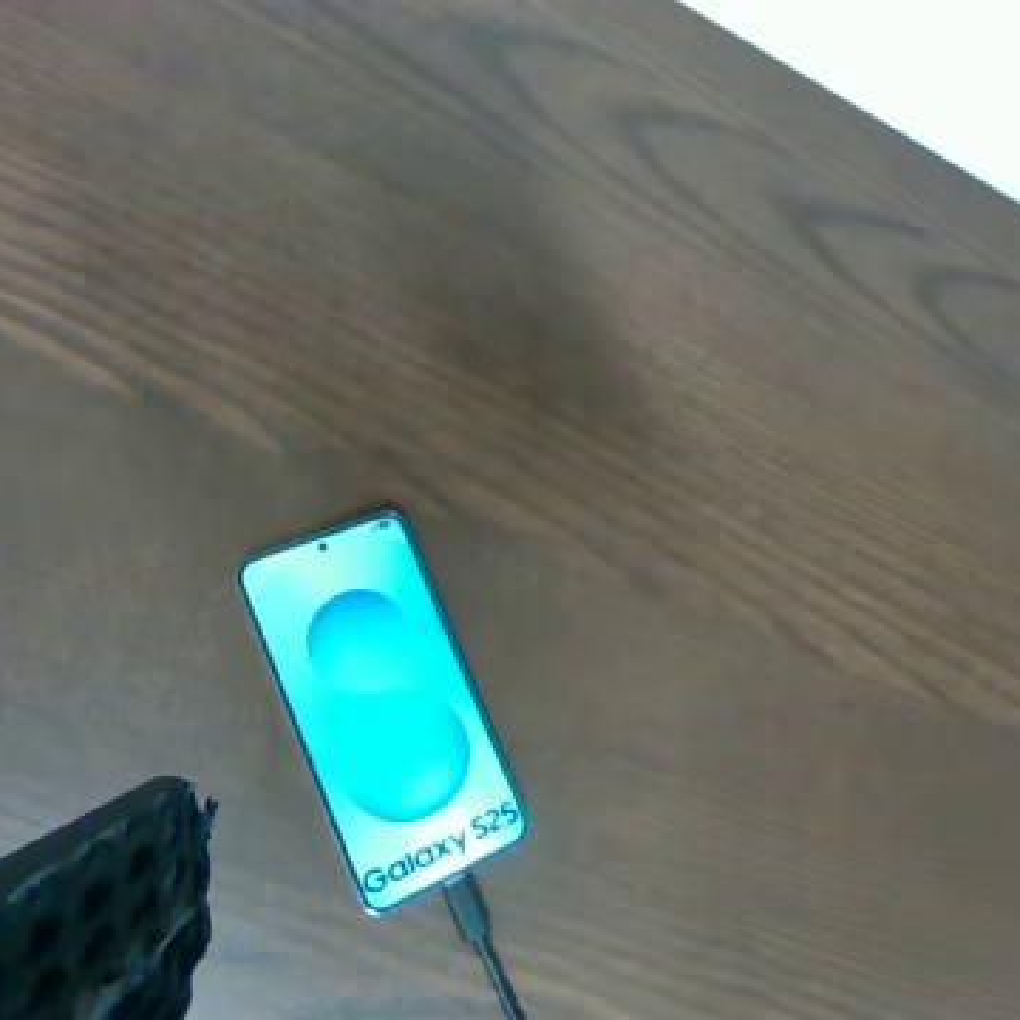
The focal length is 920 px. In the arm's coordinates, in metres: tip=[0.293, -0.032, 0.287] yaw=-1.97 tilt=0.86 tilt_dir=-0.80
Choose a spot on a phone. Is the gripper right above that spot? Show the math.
Phone: at (366, 664)
Where the gripper would land: (316, 818)
Error right in the picture ≈ 0.012 m
Error up in the picture ≈ 0.059 m
Picture right, in the arm's axes = (cos(yaw), sin(yaw)) = (cos(-1.97), sin(-1.97)) = (-0.389, -0.921)
Picture up, in the arm's axes = (-sin(yaw), cos(yaw)) = (0.921, -0.389)
Move = error right * picture right + error up * picture up = 0.012 * (-0.389, -0.921) + 0.059 * (0.921, -0.389) = (0.050, -0.034) m
Target = tip + move = (0.293, -0.032) + (0.050, -0.034) = (0.343, -0.066) m
Distance to move = sqrt(0.050^2 + (-0.034)^2) = 0.060 m
Lined up (within 0.02 m)? 0.060 >= 0.02, so no
